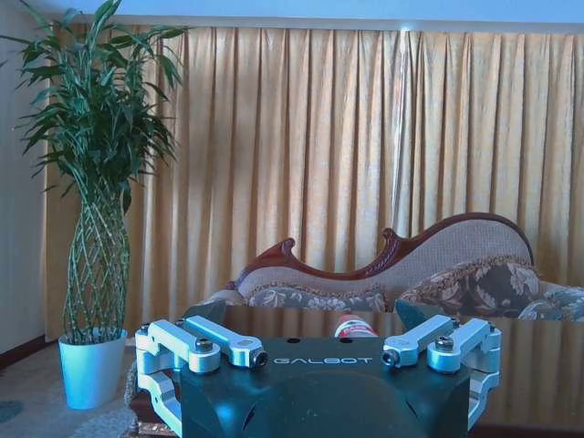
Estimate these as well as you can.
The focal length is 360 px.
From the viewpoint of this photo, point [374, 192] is 2.48 m away.
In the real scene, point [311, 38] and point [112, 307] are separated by 2.15 m, point to point.
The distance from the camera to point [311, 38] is 2.50 m.
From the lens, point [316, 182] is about 2.51 m away.
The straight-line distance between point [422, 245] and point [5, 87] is 2.66 m.
